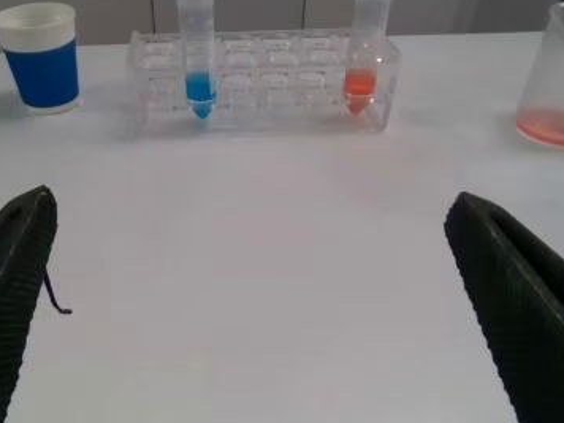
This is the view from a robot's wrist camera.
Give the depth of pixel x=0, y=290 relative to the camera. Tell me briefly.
It's 8.0 centimetres away.

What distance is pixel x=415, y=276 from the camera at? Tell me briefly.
Roughly 35.4 centimetres from the viewpoint.

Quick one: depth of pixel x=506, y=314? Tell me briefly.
Approximately 10.0 centimetres.

